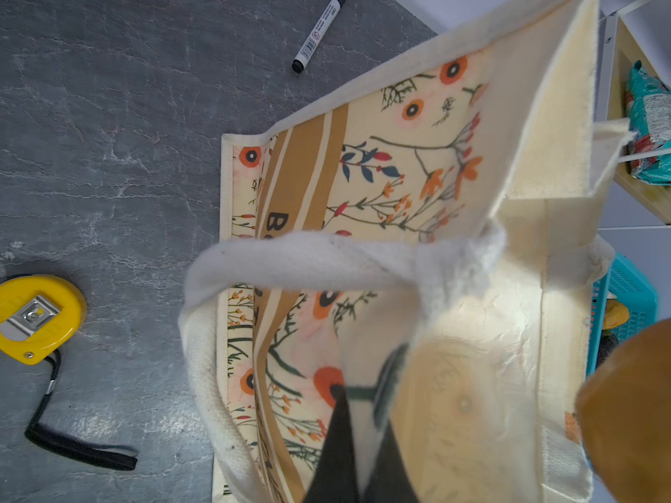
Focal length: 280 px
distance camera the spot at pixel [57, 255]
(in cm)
25.5cm
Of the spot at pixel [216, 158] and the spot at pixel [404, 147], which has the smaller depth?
The spot at pixel [404, 147]
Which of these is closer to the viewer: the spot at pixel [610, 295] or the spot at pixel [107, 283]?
The spot at pixel [107, 283]
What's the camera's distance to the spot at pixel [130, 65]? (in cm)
27.4cm
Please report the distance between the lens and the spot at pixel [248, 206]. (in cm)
31.7cm
